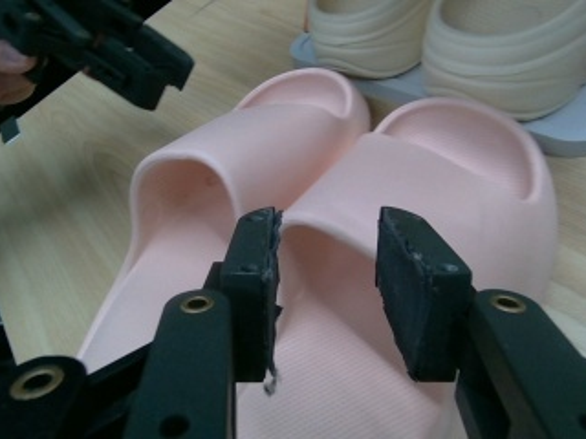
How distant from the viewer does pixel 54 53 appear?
0.671 feet

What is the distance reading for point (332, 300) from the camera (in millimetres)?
210

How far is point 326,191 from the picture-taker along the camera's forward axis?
0.159 m

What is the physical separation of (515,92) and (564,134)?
36 mm

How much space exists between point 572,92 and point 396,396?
0.184 meters

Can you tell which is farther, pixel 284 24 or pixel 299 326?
pixel 284 24

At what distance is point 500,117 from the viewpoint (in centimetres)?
19.2

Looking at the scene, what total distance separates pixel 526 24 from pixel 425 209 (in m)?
0.154

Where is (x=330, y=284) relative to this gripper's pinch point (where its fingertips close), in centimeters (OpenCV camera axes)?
(1.0, 2.8, 9.8)

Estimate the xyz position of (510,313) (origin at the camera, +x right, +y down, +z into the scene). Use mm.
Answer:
(37, 16, 68)

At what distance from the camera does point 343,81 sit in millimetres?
240

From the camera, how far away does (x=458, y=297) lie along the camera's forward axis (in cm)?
7.3

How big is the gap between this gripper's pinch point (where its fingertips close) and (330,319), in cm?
10.4

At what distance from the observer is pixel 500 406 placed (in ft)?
0.214

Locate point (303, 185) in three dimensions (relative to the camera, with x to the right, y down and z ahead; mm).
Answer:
(6, -18, 215)

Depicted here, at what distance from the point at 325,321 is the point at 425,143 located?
109mm

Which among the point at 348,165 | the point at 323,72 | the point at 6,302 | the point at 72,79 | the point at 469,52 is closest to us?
the point at 348,165

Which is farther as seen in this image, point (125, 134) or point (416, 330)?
point (125, 134)

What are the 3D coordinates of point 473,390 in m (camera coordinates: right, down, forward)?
(0.032, 0.031, 0.071)

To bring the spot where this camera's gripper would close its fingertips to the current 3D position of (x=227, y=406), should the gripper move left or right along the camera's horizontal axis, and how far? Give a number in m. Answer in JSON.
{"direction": "left", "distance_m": 0.018}

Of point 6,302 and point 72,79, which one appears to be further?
point 72,79

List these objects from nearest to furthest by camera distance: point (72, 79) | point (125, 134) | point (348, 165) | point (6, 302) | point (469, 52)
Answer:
point (348, 165) < point (469, 52) < point (6, 302) < point (125, 134) < point (72, 79)

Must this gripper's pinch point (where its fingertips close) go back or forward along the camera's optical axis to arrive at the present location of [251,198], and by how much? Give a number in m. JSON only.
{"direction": "forward", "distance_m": 0.080}

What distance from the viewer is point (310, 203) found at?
0.153 meters

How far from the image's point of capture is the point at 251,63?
36.4 centimetres

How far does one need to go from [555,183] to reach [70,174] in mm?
372

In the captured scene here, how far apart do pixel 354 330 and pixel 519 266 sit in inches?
3.19
